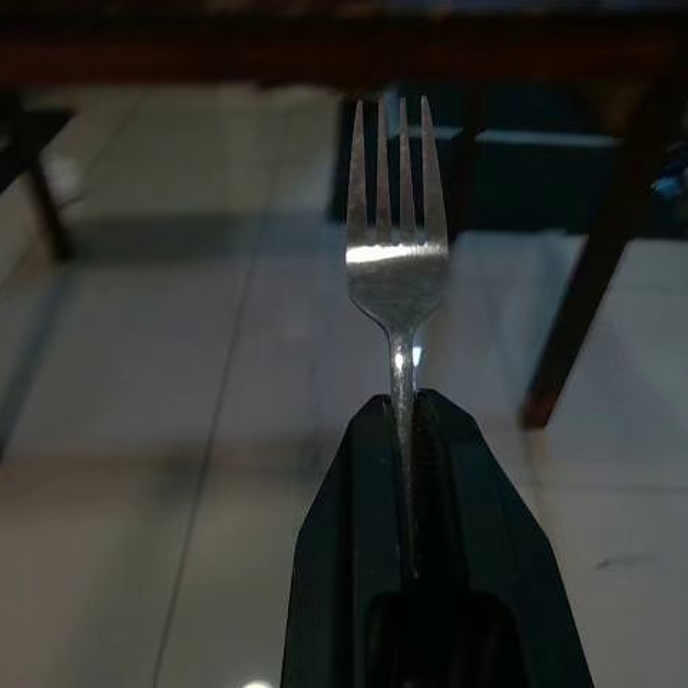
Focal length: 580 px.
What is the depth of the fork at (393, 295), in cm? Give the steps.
Physical size: about 1.9 cm
Endpoints: (350, 295), (442, 295)
Size in the image = 442 - 350 = 92 px
Depth = focal length * physical size / size in the image = 580 * 1.9 / 92 = 12.0 cm
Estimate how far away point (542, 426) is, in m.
0.990
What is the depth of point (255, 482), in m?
0.903
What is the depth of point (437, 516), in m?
0.079
